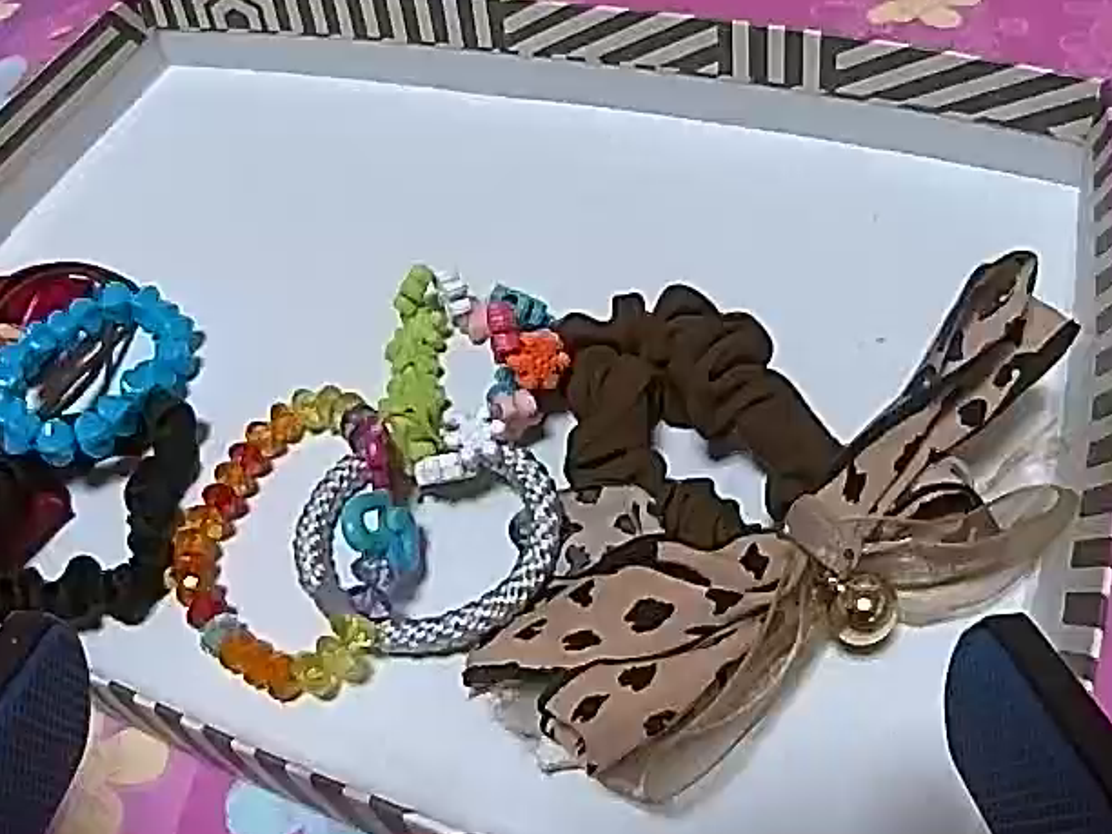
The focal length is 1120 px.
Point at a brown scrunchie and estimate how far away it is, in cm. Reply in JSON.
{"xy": [687, 362], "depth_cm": 23.6}
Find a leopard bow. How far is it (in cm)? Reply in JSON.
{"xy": [656, 649], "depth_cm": 19.6}
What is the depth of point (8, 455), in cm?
25.7
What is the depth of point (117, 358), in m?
0.296
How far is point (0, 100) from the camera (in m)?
0.410
